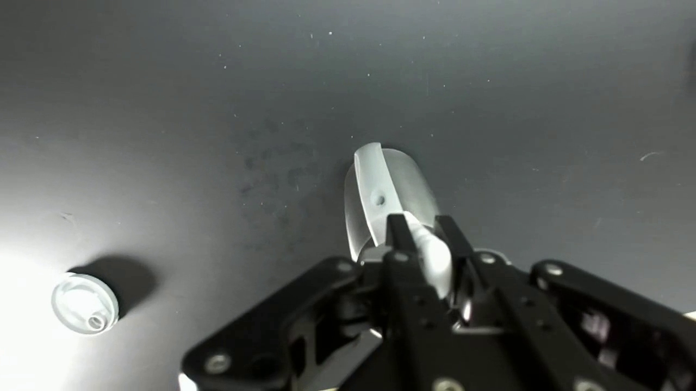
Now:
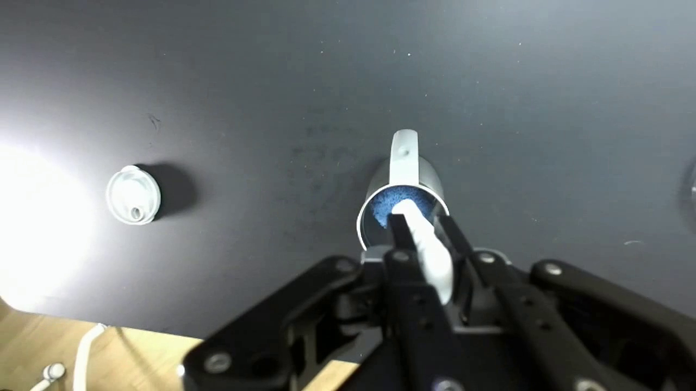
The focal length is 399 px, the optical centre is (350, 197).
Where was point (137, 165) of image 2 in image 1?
[71, 270]
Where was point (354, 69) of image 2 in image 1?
[273, 73]
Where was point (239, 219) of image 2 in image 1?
[213, 284]
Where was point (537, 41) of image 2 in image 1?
out of view
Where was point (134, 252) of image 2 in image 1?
[115, 357]
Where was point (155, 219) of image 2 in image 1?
[121, 318]
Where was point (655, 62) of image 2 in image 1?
out of view
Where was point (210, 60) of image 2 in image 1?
[95, 123]
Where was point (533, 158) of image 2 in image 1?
[516, 104]
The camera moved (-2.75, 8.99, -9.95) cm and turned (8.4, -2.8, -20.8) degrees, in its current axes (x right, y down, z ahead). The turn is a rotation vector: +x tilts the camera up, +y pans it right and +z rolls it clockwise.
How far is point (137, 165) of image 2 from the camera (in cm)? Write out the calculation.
Match in image 1: (71, 270)
Lens distortion: small
With the camera's turn undone = (71, 270) rotated by (-8.4, 2.8, 20.8) degrees = (76, 227)
Disparity in y = 227 - 165 = 62 px
Pixels from centre = 227 - 197 = 30 px
Depth = (focal length * move down - pixels from centre * move ahead) / disparity = (399 * 8.99 - 30 * (-9.95)) / 62 = (3587.01 - (-298.5)) / 62 = 3885.51 / 62 = 62.7 cm
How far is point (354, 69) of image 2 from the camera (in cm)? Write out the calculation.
Match in image 1: (273, 73)
Lens distortion: small
With the camera's turn undone = (273, 73) rotated by (-8.4, 2.8, 20.8) degrees = (332, 119)
Disparity in y = 119 - 69 = 50 px
Pixels from centre = 119 - 197 = -78 px
Depth = (focal length * move down - pixels from centre * move ahead) / disparity = (399 * 8.99 - (-78) * (-9.95)) / 50 = (3587.01 - 776.1) / 50 = 2810.91 / 50 = 56.2 cm
